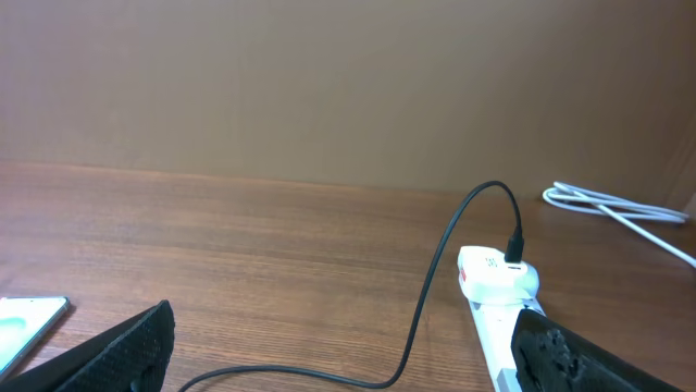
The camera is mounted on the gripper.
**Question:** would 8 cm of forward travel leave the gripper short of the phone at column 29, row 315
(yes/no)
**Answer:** Yes

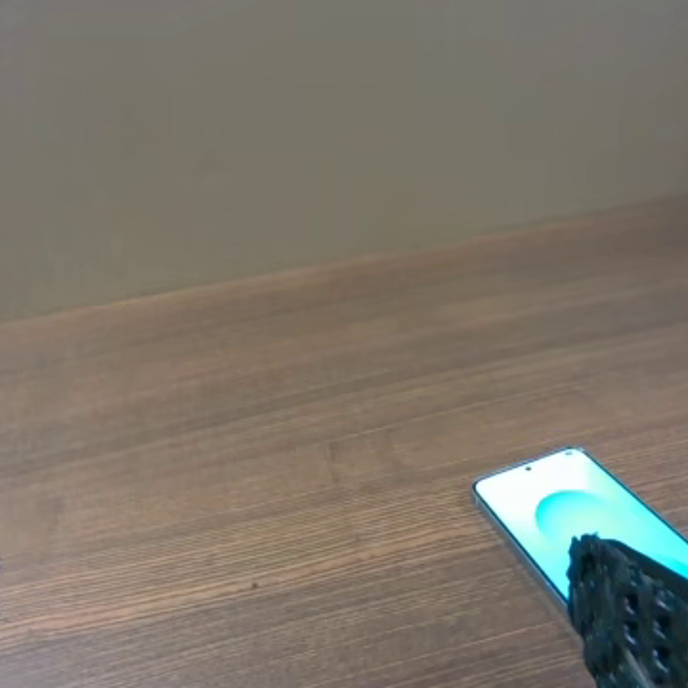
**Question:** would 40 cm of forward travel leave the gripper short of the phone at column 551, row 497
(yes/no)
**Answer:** No

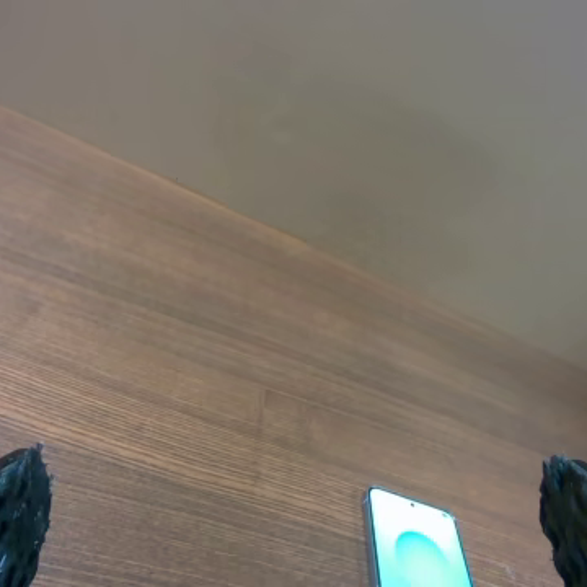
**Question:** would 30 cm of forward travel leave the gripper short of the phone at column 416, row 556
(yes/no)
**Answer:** No

